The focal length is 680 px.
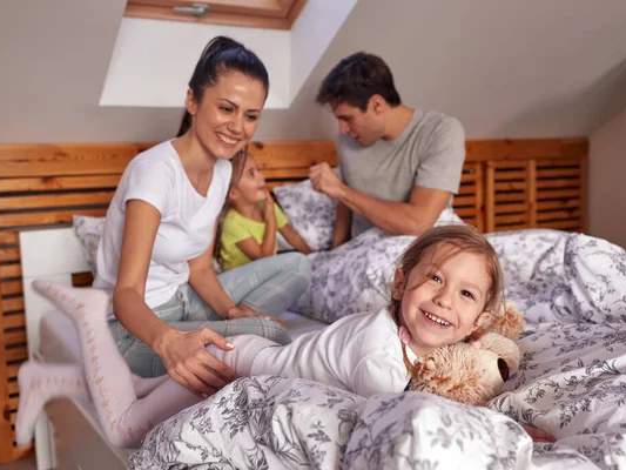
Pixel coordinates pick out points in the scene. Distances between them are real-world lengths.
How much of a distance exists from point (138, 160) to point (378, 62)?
2.97 feet

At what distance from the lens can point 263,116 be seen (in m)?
2.55

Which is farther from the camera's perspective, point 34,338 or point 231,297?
point 34,338

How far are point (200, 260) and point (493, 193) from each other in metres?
1.97

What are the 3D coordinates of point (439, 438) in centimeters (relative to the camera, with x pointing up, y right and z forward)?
(-20, 12, 66)

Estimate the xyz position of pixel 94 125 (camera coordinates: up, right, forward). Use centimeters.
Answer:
(37, -74, 229)

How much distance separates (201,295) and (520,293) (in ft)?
2.68

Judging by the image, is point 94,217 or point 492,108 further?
point 492,108

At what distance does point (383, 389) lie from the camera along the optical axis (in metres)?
1.04

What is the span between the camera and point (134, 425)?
126 centimetres

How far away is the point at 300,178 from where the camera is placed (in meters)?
2.76

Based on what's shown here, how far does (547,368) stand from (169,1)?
5.83ft

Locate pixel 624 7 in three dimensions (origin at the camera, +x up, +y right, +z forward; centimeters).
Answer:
(92, 125, 271)

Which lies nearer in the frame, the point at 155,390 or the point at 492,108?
the point at 155,390

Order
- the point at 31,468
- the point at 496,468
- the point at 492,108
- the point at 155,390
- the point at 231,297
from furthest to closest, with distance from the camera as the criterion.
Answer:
the point at 492,108, the point at 31,468, the point at 231,297, the point at 155,390, the point at 496,468

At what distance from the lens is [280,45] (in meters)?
2.51

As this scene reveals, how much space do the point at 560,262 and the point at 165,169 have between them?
1103mm

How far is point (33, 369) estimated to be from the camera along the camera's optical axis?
1.68 m

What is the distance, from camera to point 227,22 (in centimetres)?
241

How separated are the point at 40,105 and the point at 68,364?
909mm

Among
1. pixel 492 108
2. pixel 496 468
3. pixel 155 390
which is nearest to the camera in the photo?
pixel 496 468

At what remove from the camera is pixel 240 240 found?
7.07ft

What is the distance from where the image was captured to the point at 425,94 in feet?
9.12
